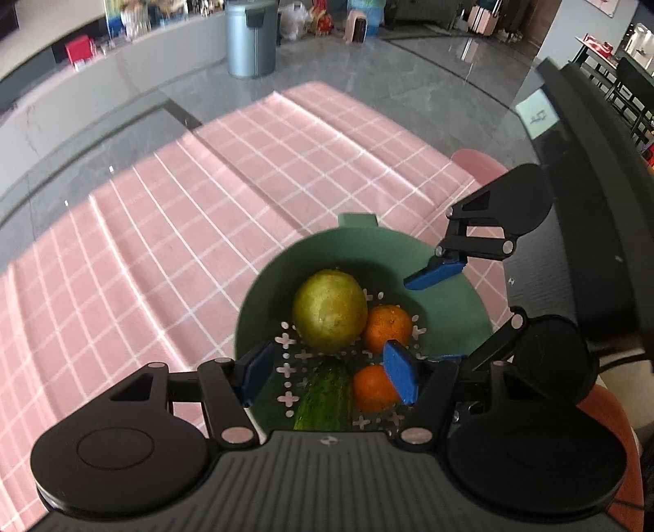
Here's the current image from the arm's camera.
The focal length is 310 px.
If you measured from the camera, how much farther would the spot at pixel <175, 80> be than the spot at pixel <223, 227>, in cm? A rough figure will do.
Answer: Roughly 85 cm
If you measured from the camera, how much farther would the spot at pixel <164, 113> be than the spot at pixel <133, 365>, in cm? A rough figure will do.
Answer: Roughly 79 cm
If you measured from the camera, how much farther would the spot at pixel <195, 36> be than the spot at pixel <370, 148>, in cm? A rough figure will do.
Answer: Roughly 63 cm
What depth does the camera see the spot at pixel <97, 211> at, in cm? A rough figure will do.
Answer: Roughly 31 cm
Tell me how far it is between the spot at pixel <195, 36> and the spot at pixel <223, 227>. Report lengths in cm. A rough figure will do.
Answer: Roughly 143 cm
